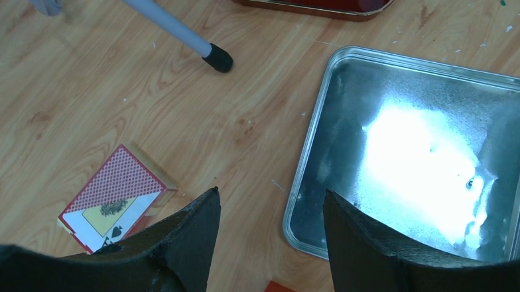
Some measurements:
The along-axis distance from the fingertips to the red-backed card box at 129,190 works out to 60 mm.
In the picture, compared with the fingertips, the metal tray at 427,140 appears higher.
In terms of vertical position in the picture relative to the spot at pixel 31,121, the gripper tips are further down.
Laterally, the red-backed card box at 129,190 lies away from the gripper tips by 128 mm left.
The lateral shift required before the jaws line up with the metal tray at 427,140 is 133 mm right.
